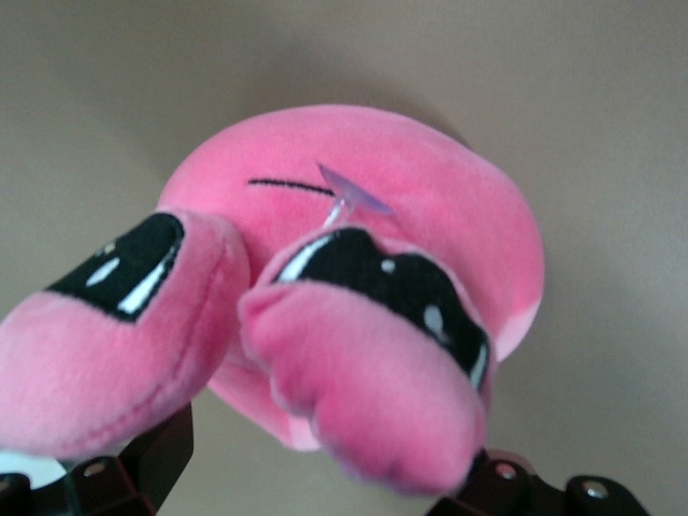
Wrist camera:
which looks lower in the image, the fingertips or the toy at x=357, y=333 The fingertips are lower in the image.
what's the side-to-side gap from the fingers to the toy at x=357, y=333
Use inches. About 0.5 in to the right.
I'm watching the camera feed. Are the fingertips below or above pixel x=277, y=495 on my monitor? In the frame, the fingertips are above pixel x=277, y=495.
